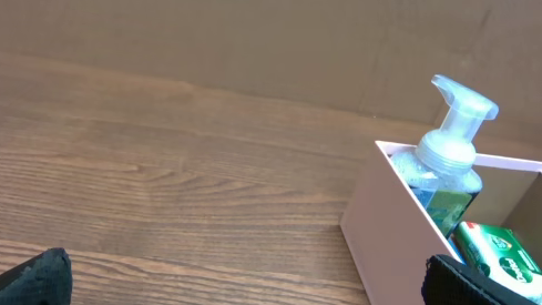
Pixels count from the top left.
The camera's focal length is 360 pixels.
To be level with the bottle at <435, 165>, the gripper must still advance 6.9 inches.
To grasp the bottle at <435, 165>, the jaws have to slide right.
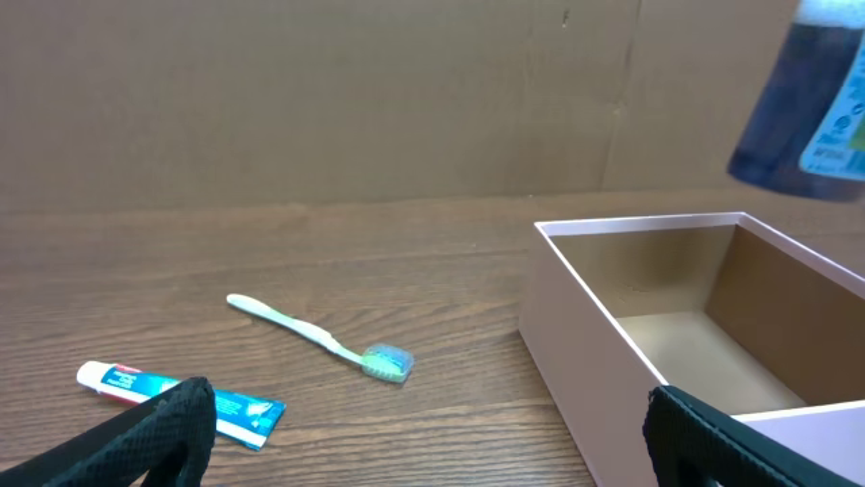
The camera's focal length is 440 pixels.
To be level with the bottle at <800, 149>, the gripper must still advance 6.2 inches.
To grasp the bottle at <800, 149>, the jaws have to slide right.
